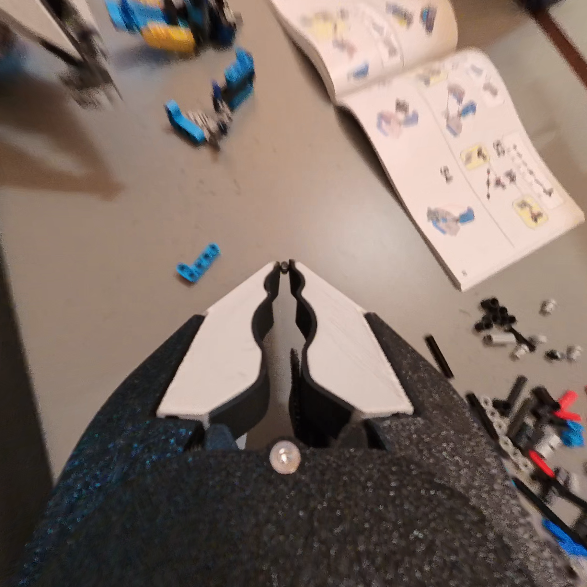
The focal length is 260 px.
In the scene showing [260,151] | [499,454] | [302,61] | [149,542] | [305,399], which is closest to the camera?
[149,542]

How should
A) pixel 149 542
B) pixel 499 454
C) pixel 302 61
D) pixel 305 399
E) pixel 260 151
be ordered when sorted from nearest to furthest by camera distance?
1. pixel 149 542
2. pixel 305 399
3. pixel 499 454
4. pixel 260 151
5. pixel 302 61

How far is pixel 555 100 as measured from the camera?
23.7 centimetres

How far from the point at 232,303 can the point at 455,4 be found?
369 mm

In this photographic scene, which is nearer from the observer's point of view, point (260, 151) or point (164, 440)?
point (164, 440)

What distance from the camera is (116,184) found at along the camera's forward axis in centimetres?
19.4

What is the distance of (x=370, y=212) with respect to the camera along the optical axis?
0.668ft

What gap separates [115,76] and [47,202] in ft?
0.397

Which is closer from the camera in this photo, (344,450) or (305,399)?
(344,450)

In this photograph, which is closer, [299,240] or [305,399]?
[305,399]

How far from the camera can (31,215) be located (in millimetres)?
184

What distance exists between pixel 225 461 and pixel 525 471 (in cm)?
21.1

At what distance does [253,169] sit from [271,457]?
20.2 centimetres

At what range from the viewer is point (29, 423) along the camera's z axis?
15.3cm

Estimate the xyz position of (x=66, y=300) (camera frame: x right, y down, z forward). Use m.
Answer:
(-0.155, 0.005, 0.175)

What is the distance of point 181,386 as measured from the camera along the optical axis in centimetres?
6.9

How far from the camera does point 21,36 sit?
21.3 centimetres

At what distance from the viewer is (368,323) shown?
92 millimetres

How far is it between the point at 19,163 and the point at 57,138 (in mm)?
33

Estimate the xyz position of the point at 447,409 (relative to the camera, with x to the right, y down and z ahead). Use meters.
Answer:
(0.038, 0.028, 0.065)

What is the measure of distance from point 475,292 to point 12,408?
0.309 metres

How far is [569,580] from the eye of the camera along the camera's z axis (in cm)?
15.7

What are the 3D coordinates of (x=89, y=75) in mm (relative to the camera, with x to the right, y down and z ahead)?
(-107, -115, 133)
